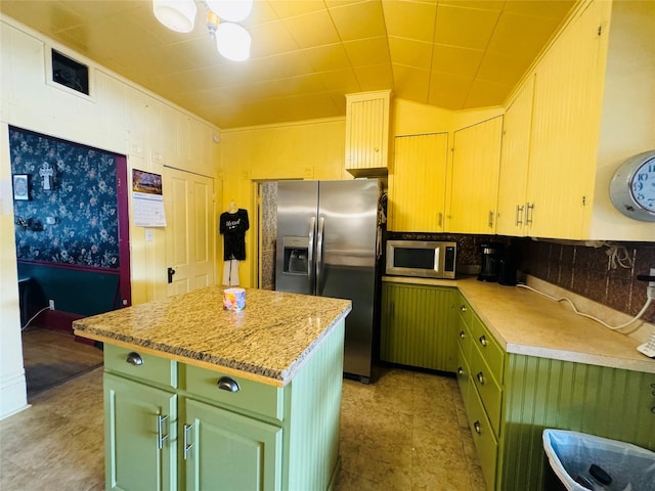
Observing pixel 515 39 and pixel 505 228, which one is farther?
pixel 505 228

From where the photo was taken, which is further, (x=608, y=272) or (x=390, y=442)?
(x=390, y=442)

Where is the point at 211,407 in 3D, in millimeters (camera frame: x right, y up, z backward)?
(-418, -583, -975)

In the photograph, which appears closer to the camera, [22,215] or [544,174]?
[544,174]

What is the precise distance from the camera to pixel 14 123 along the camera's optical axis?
5.96 feet

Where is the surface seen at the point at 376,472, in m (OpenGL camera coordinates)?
(0.28, -1.29, -1.54)

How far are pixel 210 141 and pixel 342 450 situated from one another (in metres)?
3.51

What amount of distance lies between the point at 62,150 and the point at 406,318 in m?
4.30

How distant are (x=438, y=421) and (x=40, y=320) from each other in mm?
4616

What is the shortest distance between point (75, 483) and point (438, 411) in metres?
2.25

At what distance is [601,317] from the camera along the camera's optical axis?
4.81ft

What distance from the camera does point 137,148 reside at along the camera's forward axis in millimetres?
2576

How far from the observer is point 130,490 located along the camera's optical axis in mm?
1193

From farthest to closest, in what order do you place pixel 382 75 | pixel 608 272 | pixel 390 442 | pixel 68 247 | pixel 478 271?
pixel 68 247, pixel 478 271, pixel 382 75, pixel 390 442, pixel 608 272

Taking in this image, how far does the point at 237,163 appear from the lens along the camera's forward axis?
356 cm

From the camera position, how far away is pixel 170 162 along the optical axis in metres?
2.89

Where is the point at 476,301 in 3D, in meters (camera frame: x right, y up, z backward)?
(1.01, -0.38, -1.83)

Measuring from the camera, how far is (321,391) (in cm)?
118

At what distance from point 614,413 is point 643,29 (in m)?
1.49

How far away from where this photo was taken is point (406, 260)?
2584 millimetres

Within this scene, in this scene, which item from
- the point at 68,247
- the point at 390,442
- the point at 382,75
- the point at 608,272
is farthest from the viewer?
the point at 68,247

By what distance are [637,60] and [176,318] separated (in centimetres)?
213

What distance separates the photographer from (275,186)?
4020 millimetres
